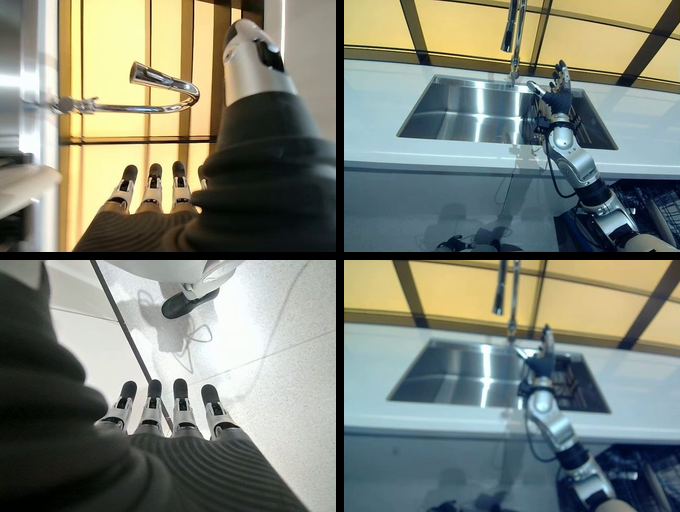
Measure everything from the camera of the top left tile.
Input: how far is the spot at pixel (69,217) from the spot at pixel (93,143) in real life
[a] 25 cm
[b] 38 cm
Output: a
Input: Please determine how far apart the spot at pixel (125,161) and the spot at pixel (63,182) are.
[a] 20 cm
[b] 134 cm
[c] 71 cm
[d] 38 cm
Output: a
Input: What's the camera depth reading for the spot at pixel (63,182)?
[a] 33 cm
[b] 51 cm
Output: b
